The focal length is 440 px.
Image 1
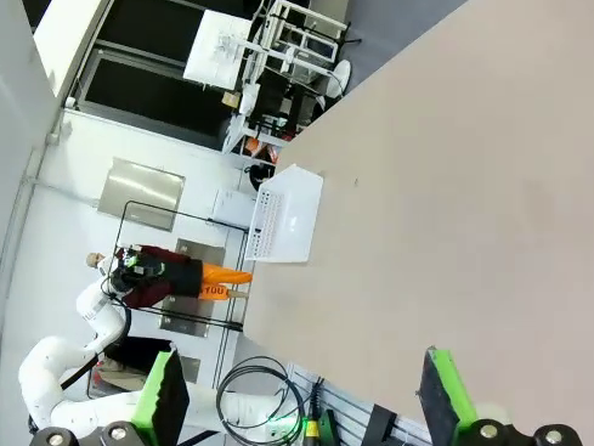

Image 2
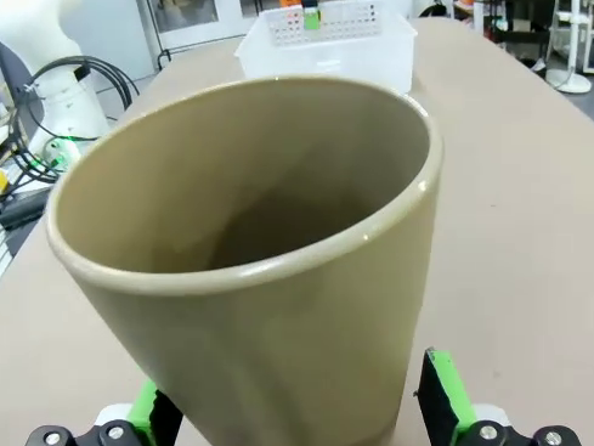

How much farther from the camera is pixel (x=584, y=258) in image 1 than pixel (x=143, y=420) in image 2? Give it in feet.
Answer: 0.7
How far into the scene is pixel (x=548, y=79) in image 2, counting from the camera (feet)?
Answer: 8.2
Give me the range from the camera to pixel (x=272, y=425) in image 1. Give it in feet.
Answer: 3.4
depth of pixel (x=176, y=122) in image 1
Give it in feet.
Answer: 14.5
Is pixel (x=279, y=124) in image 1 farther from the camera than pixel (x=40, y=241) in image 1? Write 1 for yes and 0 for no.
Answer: 0
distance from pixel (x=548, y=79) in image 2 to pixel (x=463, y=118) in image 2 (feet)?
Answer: 8.8
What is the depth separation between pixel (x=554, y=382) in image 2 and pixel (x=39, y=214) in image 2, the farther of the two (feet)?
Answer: 1.6
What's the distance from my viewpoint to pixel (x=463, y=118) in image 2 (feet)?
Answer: 1.4
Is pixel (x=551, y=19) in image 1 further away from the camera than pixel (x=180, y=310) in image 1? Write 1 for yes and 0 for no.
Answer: 0
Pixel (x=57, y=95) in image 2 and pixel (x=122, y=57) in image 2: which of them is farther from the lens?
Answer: pixel (x=122, y=57) in image 2
